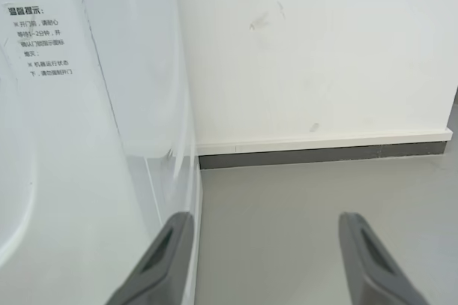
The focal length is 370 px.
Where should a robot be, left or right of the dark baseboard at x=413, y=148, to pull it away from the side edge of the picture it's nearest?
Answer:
left
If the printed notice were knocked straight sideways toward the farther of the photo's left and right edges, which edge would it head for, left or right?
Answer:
right
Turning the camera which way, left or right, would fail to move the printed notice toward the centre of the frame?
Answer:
right
